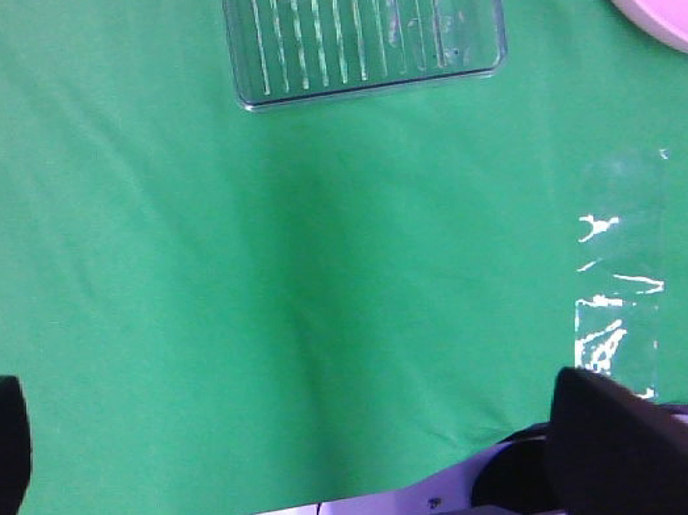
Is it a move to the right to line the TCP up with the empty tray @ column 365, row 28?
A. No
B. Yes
B
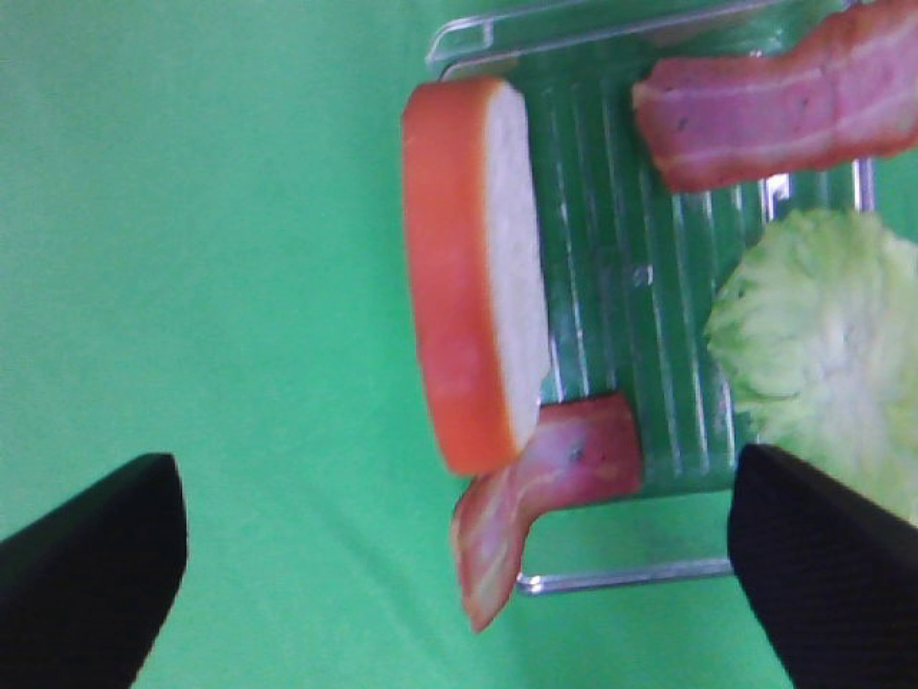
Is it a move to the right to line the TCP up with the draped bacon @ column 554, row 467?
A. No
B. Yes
B
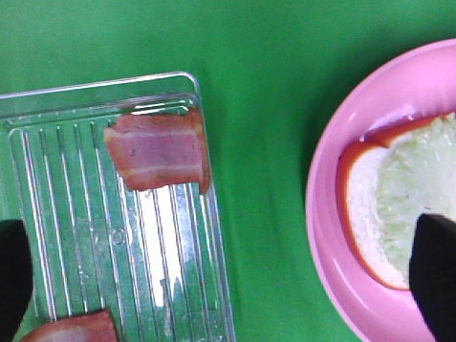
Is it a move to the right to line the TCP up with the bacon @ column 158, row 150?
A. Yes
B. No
B
